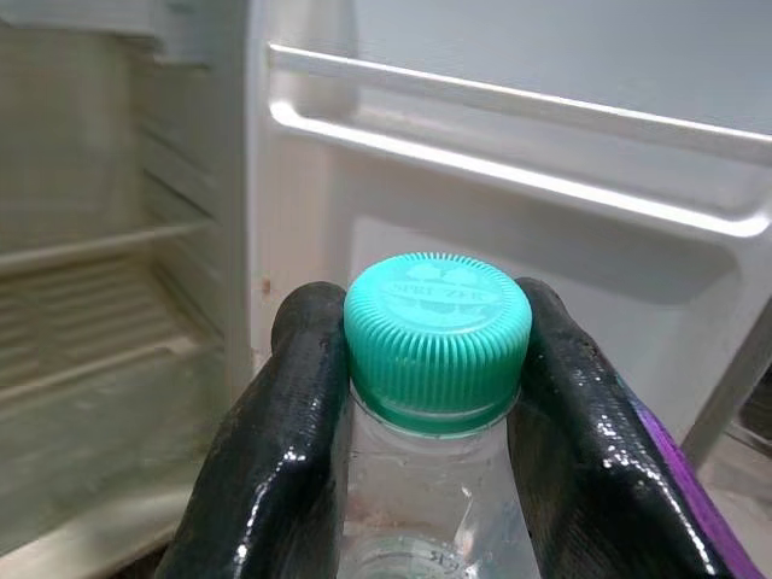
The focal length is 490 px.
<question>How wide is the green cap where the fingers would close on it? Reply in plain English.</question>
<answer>About 1.1 inches across.</answer>
